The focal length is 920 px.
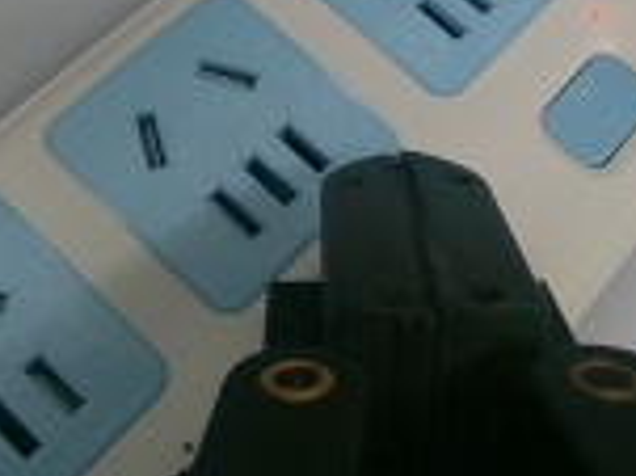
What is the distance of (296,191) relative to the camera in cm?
11.6

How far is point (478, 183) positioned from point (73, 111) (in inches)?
2.07

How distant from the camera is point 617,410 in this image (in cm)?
6.9

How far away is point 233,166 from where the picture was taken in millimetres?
116

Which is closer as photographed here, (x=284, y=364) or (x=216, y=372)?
(x=284, y=364)

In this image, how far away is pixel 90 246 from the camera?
0.360ft

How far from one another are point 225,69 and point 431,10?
0.103 ft

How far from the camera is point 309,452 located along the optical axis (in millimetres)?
65

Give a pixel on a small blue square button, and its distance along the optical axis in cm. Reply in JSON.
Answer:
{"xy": [600, 111], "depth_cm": 12.8}

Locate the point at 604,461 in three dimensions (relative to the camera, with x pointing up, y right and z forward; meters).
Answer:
(-0.015, 0.020, 0.064)

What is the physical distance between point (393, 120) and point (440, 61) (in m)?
0.01

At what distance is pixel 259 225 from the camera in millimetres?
114

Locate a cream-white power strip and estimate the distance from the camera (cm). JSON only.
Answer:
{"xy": [115, 195], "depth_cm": 11.2}

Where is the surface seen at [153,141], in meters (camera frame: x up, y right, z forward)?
(0.012, -0.021, 0.115)

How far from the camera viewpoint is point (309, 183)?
4.60 inches

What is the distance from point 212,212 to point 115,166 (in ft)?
0.04

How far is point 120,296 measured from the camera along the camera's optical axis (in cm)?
10.8
